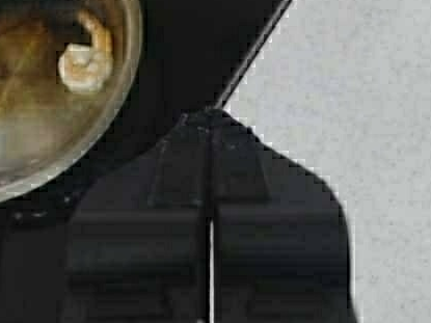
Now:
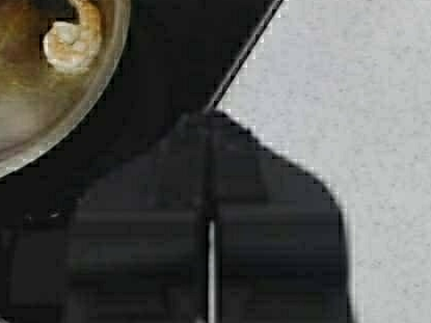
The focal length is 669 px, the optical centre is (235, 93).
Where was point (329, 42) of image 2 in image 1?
[330, 58]
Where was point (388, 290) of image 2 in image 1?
[387, 305]
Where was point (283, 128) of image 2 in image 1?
[284, 144]
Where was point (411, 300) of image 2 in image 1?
[409, 315]
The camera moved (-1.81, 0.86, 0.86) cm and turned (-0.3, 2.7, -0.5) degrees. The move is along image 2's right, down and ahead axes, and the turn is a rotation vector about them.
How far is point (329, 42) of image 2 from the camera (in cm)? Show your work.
Match in image 1: (330, 58)
Lens distortion: small
Without the rotation = (330, 58) rotated by (0.3, -2.7, 0.5) degrees = (298, 55)
Disparity in x = 298 - 329 = -31 px
Pixels from centre = 298 - 235 = 63 px
Depth = (focal length × move right - pixels from centre × move ahead) / disparity = (669 × (-1.81) - 63 × 0.86) / (-31) = (-1210.89 - 54.18) / (-31) = -1265.07 / (-31) = 40.8 cm
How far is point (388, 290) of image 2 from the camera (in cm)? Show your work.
Match in image 1: (387, 305)
Lens distortion: small
Without the rotation = (387, 305) rotated by (0.3, -2.7, 0.5) degrees = (352, 300)
Disparity in x = 352 - 388 = -36 px
Pixels from centre = 352 - 235 = 117 px
Depth = (focal length × move right - pixels from centre × move ahead) / disparity = (669 × (-1.81) - 117 × 0.86) / (-36) = (-1210.89 - 100.62) / (-36) = -1311.51 / (-36) = 36.4 cm
